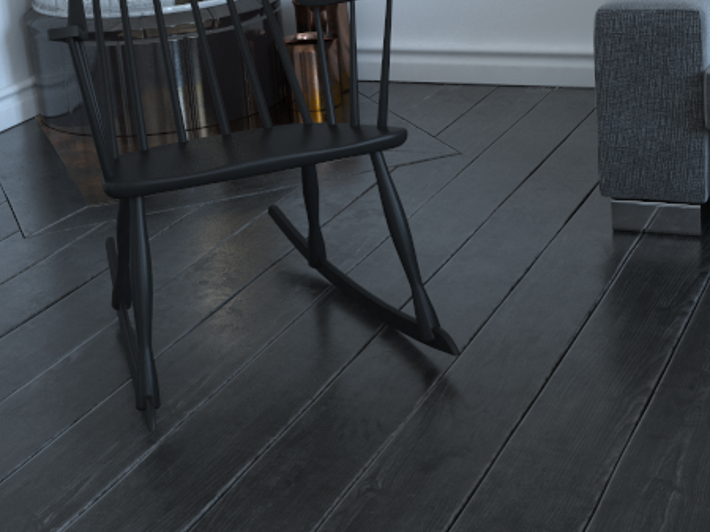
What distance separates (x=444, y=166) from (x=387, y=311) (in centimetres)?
95

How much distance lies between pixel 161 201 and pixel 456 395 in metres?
1.28

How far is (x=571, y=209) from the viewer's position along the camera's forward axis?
306 centimetres

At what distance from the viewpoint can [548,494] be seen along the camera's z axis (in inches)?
78.3

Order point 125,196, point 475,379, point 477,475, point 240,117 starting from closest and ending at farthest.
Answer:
point 477,475 < point 125,196 < point 475,379 < point 240,117

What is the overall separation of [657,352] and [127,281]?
3.23ft

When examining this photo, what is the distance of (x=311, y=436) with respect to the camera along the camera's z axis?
2.21 meters

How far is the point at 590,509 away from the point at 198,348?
0.87 m

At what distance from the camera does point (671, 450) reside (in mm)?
2069

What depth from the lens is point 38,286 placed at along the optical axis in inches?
114

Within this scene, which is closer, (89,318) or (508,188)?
(89,318)

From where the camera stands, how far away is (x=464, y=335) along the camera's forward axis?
8.19 ft

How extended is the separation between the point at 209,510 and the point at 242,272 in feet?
2.92

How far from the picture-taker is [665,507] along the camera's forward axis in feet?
6.35

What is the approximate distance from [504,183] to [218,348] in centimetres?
99

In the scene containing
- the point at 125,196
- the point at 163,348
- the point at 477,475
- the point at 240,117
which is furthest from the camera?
the point at 240,117

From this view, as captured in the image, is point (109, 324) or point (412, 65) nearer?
point (109, 324)

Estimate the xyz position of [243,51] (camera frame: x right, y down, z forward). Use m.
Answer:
(-0.22, -0.41, 2.67)

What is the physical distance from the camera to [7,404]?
7.87 feet

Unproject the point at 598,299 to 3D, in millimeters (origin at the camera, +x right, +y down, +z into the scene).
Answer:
(452, 60, 2595)

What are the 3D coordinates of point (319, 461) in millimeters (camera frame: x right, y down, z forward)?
(-52, 288, 2132)

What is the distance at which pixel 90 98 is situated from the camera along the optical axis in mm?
2205

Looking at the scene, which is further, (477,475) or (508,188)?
(508,188)
